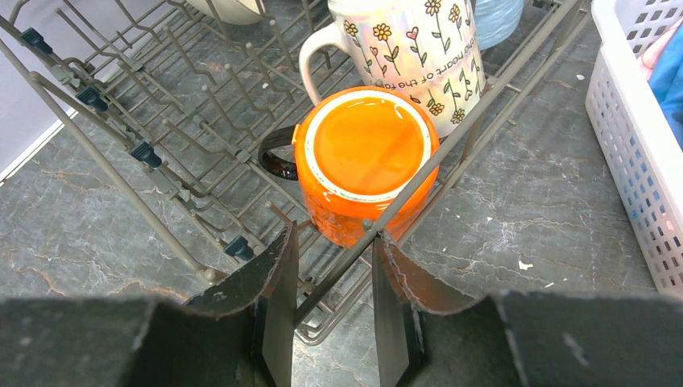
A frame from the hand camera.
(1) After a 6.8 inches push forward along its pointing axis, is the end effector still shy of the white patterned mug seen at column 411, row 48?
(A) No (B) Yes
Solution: A
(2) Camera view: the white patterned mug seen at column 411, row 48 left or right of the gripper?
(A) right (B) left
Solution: A
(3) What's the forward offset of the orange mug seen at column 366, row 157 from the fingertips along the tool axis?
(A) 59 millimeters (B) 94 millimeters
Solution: A
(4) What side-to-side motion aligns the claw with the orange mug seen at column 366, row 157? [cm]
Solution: Right 1.7 centimeters
